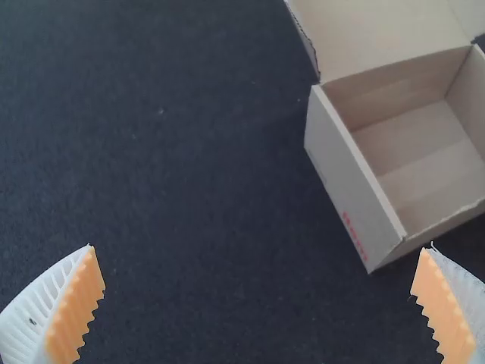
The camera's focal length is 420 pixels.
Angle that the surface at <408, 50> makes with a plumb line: 67°
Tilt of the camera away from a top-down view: 26°
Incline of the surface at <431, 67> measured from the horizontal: 89°
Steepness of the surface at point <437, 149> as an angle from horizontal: 0°
